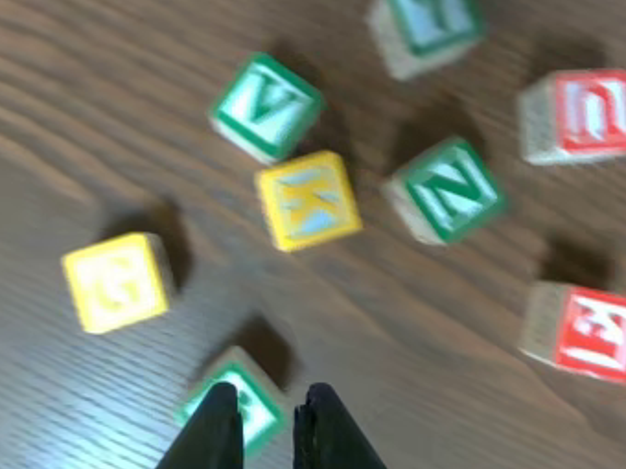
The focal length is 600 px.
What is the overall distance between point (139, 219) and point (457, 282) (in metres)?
0.13

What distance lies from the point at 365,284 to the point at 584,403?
10.2 cm

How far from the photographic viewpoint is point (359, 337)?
0.25 metres

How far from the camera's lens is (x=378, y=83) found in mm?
251

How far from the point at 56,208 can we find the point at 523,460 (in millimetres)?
218

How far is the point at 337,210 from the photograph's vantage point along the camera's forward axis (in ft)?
0.72

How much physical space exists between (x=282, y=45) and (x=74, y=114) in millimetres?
92

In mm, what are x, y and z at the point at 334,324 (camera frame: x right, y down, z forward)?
(8, 37, 248)

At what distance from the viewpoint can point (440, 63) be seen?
0.818ft

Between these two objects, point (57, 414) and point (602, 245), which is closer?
point (57, 414)

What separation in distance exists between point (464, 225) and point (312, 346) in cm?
7.8

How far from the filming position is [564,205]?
0.844 feet

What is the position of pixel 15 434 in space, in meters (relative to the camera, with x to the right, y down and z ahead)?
(-0.121, 0.082, 0.237)

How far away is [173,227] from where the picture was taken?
243 millimetres

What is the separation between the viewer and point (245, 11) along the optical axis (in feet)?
0.81

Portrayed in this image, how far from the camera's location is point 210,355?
0.24m

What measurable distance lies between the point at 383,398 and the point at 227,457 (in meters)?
0.19

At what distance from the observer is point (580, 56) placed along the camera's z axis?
259 millimetres

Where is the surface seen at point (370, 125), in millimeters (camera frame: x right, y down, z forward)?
(24, -46, 251)
